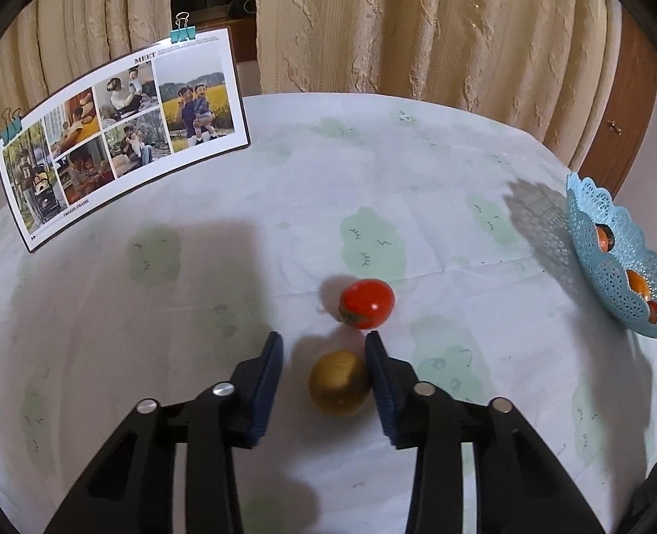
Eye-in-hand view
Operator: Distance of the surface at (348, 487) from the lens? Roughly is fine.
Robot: I'd estimate 9 centimetres.
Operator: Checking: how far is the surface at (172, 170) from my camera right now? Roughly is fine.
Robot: It's about 22 centimetres away.
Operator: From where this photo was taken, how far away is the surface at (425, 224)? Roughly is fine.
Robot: 19 centimetres from the camera.
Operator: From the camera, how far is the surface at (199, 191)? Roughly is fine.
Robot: Somewhere near 20 centimetres.
